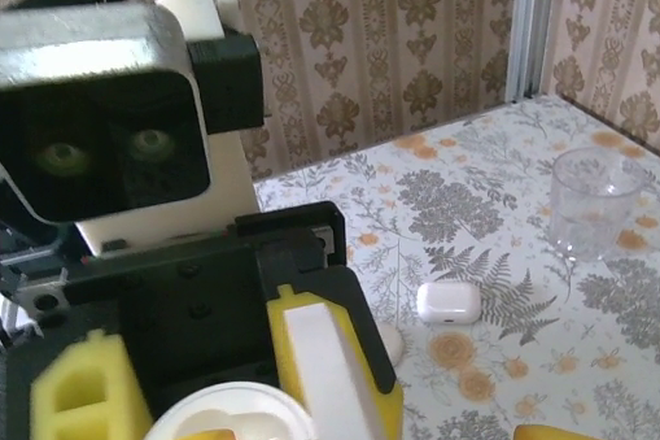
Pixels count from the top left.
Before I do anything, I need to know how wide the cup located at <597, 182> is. Roughly 77 mm.
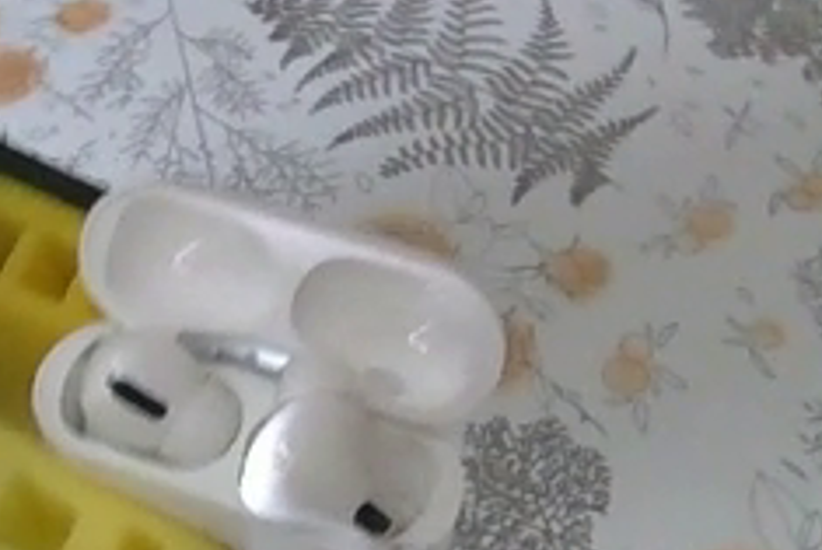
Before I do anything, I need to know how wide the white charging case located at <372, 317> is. Roughly 56 mm.
